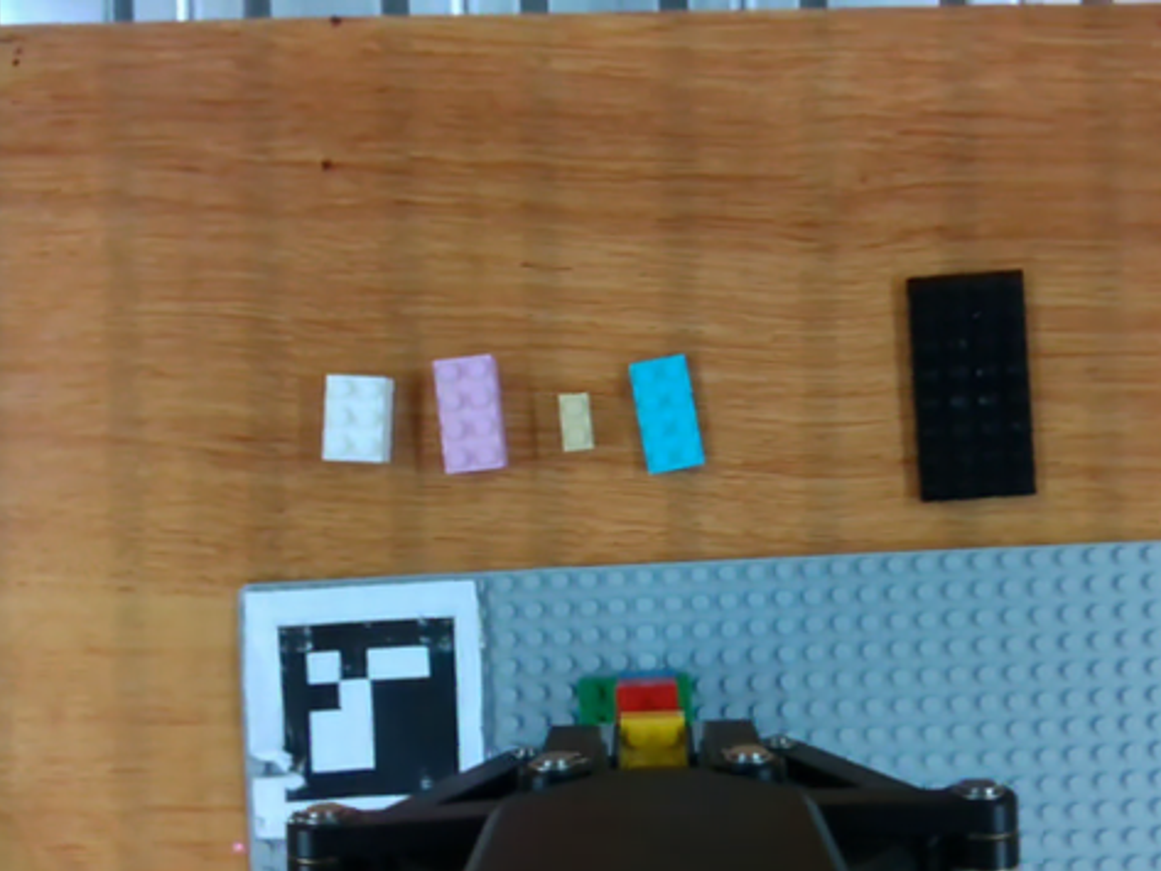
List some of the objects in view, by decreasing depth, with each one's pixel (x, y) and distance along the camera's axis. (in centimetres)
black and white marker: [362, 695], 31.6 cm
blue lego brick: [663, 393], 31.2 cm
green lego brick: [595, 698], 31.2 cm
white lego brick: [575, 415], 30.7 cm
white lego brick: [357, 410], 30.7 cm
pink lego brick: [467, 388], 30.5 cm
red lego brick: [632, 695], 28.4 cm

